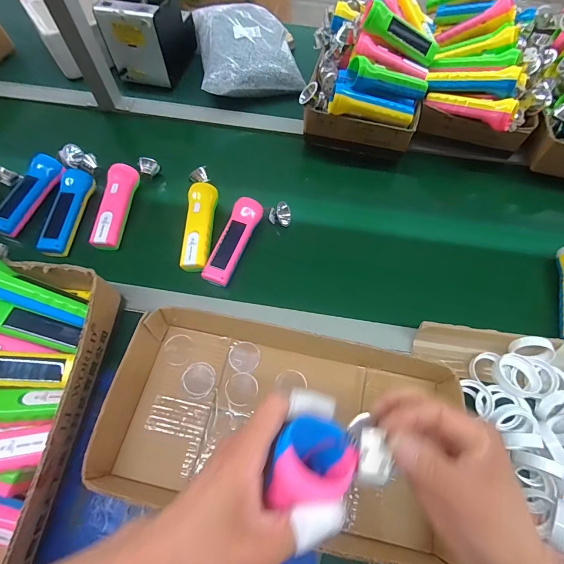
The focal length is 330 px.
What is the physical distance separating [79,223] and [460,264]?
28.13 inches

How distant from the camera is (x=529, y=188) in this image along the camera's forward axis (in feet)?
2.334

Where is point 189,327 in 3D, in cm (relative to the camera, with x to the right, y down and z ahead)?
(-13.7, 6.8, 50.1)

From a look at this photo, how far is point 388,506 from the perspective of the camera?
1.328ft

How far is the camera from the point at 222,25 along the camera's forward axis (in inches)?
29.32

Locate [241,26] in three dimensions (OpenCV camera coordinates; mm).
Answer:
(-89, -570, 744)

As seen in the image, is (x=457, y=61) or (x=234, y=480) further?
(x=457, y=61)

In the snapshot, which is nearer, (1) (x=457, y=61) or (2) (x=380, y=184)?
(1) (x=457, y=61)

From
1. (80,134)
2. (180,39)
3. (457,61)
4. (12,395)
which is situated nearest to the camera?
(12,395)

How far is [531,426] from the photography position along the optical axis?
16.18 inches

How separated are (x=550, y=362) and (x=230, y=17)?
92.0 cm

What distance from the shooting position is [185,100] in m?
0.791

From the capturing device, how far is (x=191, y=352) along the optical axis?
19.22 inches

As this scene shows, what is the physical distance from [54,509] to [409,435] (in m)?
0.427

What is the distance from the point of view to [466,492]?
204 millimetres

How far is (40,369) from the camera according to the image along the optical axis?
419 millimetres

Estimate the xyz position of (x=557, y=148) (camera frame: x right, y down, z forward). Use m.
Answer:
(0.514, -0.248, 0.608)

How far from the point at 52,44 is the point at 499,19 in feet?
3.039

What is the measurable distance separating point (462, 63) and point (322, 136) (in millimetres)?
294

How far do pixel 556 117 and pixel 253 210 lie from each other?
0.610 metres

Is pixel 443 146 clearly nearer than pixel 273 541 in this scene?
No

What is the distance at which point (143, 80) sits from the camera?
75.8cm

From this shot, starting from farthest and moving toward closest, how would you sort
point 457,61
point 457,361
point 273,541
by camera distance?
point 457,61 → point 457,361 → point 273,541
